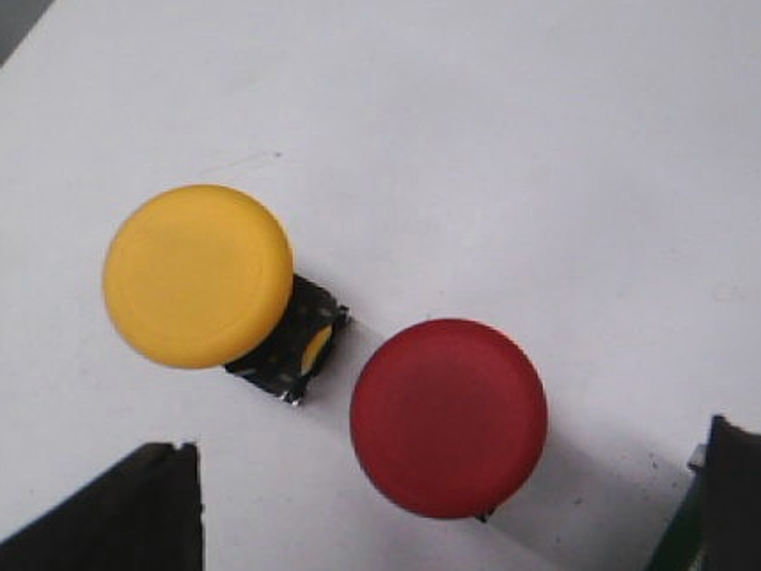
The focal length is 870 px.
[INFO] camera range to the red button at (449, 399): 16.9 cm
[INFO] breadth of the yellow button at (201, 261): 3.8 cm
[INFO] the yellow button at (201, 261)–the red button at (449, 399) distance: 5.8 cm
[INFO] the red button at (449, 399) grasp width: 3.8 cm
